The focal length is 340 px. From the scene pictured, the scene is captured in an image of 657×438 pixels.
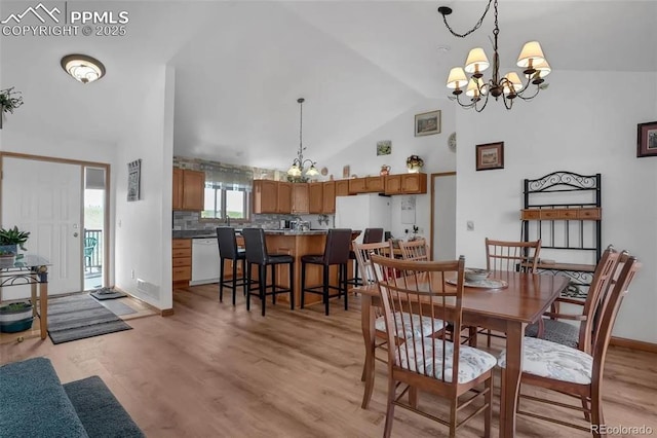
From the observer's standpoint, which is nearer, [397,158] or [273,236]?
[273,236]

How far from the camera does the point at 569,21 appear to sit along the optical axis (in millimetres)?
2623

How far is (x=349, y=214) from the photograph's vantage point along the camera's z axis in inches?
251

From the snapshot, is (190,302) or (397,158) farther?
(397,158)

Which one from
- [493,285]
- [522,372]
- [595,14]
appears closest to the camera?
[522,372]

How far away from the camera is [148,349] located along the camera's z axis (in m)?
2.96

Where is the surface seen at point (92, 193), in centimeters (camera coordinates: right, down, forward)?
(-373, -40, 533)

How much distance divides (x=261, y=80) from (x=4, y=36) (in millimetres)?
2679

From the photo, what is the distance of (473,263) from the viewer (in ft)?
13.1

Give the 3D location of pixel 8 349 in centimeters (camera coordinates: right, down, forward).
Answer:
(-278, 113, 293)

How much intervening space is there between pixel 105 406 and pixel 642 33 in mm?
4125

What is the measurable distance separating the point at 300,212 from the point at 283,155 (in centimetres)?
132

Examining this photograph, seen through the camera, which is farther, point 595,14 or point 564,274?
point 564,274

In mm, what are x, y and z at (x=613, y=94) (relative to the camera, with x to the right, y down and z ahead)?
(2697, -1181, 3186)

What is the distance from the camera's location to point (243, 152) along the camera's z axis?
6738mm

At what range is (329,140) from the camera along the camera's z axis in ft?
22.4

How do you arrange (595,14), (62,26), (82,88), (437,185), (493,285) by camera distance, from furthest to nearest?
(437,185)
(82,88)
(62,26)
(595,14)
(493,285)

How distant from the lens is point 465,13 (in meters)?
2.83

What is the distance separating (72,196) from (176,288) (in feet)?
6.74

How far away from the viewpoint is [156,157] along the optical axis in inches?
162

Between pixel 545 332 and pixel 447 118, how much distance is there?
4.40 meters

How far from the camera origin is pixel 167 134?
398 cm

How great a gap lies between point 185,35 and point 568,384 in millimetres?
4282
